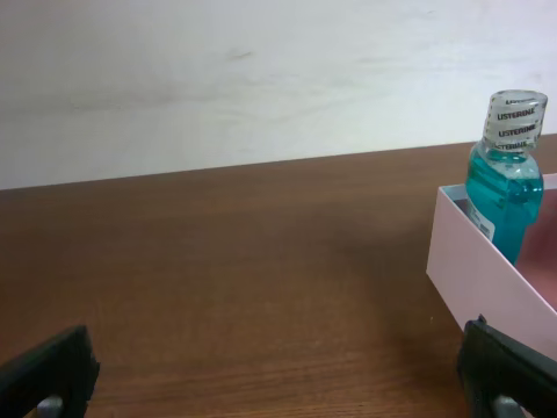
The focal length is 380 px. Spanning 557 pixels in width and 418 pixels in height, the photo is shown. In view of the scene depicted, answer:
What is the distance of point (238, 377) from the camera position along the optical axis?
282 millimetres

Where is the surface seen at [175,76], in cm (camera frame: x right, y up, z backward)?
(-15.3, 19.8, -56.0)

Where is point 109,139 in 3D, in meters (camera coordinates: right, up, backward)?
(-0.272, 0.111, -0.605)

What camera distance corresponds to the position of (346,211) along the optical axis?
1.551ft

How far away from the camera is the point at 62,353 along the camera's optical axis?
0.267ft

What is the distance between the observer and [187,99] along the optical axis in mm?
578

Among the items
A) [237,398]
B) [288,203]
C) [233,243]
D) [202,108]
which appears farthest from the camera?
[202,108]

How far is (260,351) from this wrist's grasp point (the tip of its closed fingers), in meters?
0.221

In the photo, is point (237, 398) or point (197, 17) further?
point (197, 17)

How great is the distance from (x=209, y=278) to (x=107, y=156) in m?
0.351

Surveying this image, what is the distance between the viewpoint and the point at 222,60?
1.812 ft

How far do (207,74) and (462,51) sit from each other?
0.381 meters

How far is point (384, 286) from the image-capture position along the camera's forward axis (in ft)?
1.154

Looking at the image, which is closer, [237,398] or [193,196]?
[237,398]

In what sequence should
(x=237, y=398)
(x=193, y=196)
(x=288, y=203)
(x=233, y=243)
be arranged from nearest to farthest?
(x=237, y=398)
(x=233, y=243)
(x=288, y=203)
(x=193, y=196)

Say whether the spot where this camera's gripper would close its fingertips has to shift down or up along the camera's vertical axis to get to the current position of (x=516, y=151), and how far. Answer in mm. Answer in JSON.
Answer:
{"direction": "up", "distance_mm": 71}

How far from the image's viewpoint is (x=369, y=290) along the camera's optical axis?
348 millimetres

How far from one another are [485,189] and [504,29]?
16.52 inches

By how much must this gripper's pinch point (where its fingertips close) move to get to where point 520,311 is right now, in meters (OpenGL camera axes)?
(0.142, -0.026, -0.122)

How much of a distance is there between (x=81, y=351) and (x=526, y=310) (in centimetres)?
22.4

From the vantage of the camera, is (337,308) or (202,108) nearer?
(337,308)

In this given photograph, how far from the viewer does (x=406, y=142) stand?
62.4 centimetres

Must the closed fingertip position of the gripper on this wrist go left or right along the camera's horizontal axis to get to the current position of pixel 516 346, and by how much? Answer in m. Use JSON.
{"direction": "right", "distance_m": 0.050}

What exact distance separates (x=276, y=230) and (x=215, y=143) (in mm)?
234

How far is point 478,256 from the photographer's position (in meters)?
0.259

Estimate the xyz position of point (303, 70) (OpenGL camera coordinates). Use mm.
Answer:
(37, 207, -562)

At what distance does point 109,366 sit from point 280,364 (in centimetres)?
13.8
